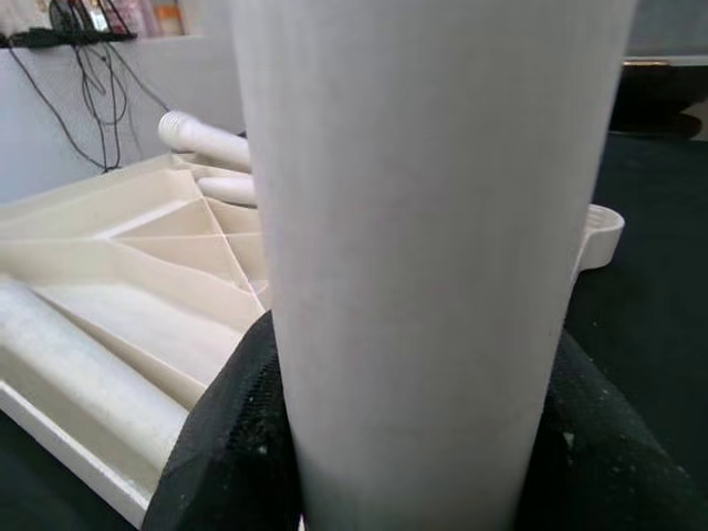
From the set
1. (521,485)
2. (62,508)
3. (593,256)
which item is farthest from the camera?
(593,256)

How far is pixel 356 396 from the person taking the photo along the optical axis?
2.07 inches

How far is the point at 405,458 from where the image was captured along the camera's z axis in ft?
0.17

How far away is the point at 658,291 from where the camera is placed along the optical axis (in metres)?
0.27

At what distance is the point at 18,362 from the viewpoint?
0.20m

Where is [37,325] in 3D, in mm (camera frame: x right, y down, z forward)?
(-148, 31, 207)

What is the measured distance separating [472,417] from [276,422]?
26mm

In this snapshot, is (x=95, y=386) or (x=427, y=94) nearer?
(x=427, y=94)

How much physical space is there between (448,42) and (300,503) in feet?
0.21

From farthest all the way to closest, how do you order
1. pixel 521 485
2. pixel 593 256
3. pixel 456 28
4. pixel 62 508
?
pixel 593 256, pixel 62 508, pixel 521 485, pixel 456 28

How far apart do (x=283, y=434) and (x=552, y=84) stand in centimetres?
5.3

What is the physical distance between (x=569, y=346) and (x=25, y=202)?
0.38 metres

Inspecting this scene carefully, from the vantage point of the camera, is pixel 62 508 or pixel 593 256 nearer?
pixel 62 508

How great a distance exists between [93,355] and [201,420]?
0.16m

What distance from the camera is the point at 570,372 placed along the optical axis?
0.211 ft

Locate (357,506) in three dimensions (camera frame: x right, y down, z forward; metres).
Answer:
(0.000, 0.032, 0.058)

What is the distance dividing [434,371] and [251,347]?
0.108 ft

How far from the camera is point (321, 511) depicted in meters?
0.06

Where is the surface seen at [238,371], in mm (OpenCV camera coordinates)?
(-17, 17, 67)

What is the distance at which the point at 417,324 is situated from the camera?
0.05 metres

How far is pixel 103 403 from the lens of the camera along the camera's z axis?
17.6 centimetres

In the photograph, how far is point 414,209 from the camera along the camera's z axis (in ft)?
0.15
